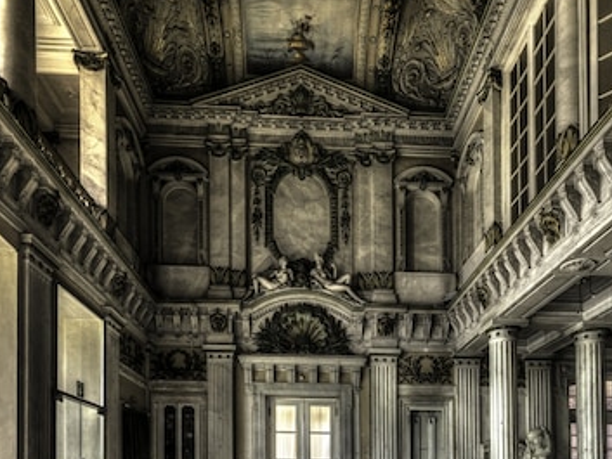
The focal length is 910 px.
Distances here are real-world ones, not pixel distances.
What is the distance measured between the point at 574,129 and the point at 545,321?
17.6 ft

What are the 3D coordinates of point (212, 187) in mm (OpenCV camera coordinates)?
(-2217, -987, 22001)

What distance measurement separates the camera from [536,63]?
14.4m

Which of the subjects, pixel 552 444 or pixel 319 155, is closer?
pixel 552 444

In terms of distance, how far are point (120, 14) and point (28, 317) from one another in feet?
24.1

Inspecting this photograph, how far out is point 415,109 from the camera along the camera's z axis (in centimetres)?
2241

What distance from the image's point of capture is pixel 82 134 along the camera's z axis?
16833 millimetres

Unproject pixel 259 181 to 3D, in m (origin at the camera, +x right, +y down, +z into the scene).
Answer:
(-1.12, -1.17, 22.16)

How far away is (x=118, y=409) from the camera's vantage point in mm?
17550

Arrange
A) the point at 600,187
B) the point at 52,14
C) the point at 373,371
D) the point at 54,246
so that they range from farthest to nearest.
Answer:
1. the point at 373,371
2. the point at 52,14
3. the point at 54,246
4. the point at 600,187

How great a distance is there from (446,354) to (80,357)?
8931mm

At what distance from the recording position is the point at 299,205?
22.1 metres

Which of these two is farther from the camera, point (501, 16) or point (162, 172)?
point (162, 172)

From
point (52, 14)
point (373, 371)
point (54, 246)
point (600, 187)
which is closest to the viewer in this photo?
point (600, 187)

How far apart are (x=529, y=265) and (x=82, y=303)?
285 inches

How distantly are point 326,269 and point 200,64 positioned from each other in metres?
5.81

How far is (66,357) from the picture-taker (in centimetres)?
1540

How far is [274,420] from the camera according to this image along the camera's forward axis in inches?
825

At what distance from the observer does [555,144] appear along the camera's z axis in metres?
12.6

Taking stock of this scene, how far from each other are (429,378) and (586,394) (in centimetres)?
585

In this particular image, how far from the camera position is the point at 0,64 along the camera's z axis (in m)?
12.0

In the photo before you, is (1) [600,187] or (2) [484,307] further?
(2) [484,307]

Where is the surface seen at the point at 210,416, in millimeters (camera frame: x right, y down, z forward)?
(-2151, 4246, 20723)
